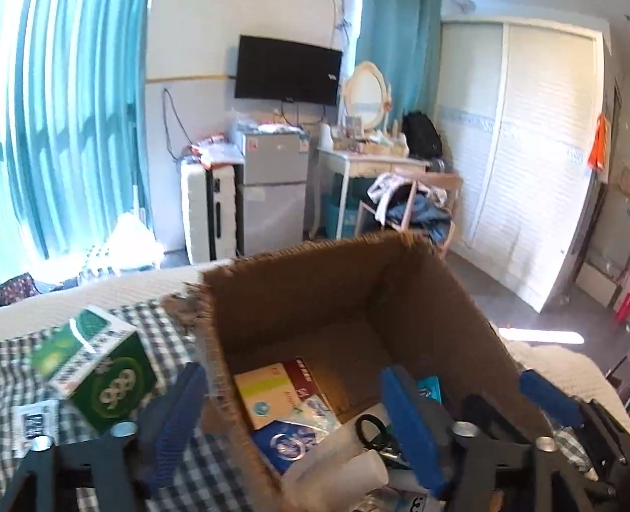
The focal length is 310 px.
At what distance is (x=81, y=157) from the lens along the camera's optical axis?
1456 mm

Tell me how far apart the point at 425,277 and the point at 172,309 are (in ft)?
0.777

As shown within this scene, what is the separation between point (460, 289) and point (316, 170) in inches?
77.10

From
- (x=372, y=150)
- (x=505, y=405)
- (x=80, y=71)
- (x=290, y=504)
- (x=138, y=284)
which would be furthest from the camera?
(x=372, y=150)

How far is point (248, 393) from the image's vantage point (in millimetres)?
251

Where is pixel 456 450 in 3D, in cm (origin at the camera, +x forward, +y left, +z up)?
(6.6, -4.0, -5.1)

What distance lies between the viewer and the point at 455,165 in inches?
91.91

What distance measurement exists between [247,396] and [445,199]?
1.721m

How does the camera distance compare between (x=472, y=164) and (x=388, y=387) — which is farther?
(x=472, y=164)

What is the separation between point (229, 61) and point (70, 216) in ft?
4.666

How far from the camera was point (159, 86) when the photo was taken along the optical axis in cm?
147.8

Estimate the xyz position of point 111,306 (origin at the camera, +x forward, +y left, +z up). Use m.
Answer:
(0.354, 0.278, -0.064)

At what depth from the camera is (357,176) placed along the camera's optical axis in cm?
189.2

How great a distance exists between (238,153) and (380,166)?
2.971 feet

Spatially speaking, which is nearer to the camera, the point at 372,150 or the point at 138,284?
the point at 138,284

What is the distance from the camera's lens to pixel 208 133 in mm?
1754

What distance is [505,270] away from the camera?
6.754 feet

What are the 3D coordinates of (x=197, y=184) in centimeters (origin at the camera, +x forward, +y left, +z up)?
(148.7, 59.7, 37.9)

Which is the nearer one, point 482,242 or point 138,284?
point 138,284

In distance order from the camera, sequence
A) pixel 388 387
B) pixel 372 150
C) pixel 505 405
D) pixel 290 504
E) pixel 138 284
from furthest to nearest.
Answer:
1. pixel 372 150
2. pixel 138 284
3. pixel 505 405
4. pixel 290 504
5. pixel 388 387

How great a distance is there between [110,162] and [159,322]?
70.09 inches

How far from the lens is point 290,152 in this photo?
169.8 centimetres

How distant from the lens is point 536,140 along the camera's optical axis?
5.376ft
